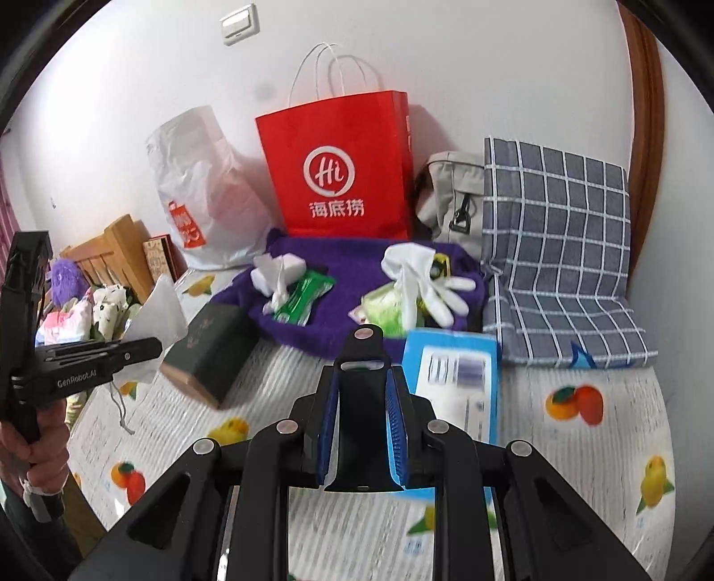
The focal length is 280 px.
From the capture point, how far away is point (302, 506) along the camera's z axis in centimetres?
19.7

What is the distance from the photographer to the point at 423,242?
1.389 feet

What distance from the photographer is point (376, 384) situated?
11.3 centimetres

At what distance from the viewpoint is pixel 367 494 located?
203 millimetres

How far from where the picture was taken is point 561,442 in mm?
197

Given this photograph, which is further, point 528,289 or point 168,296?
point 528,289

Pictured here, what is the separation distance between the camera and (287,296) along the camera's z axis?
0.392 meters

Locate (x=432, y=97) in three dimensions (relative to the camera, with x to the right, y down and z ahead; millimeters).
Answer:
(121, -360, 370)

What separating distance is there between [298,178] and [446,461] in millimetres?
448

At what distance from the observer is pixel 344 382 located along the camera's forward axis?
11.5 centimetres

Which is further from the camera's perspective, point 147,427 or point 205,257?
point 205,257

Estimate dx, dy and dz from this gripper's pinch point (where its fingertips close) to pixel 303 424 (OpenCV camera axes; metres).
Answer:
(-0.020, 0.002, -0.049)

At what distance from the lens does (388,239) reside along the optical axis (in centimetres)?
44.4

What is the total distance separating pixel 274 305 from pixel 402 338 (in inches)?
7.61

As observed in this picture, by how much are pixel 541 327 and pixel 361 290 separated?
0.835ft

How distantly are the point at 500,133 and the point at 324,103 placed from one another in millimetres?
309

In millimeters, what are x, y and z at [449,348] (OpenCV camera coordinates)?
(78, 40, 240)

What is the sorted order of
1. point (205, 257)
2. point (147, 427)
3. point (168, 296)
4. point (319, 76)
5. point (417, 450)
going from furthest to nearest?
point (205, 257)
point (319, 76)
point (147, 427)
point (168, 296)
point (417, 450)

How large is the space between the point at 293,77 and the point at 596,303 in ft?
2.162

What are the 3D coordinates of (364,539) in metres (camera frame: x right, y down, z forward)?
(0.001, 0.198, 0.170)

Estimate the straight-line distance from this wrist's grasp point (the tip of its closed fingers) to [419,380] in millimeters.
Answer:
107

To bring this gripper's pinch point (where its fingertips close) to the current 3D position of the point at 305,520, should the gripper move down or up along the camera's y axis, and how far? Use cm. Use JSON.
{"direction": "down", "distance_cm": 15.6}

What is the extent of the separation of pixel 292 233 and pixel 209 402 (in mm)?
340

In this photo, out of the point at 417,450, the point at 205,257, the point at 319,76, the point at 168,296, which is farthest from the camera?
the point at 205,257

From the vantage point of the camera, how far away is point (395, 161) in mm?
362

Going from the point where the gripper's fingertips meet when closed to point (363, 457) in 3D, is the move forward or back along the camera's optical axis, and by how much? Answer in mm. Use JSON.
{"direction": "back", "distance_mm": 25}
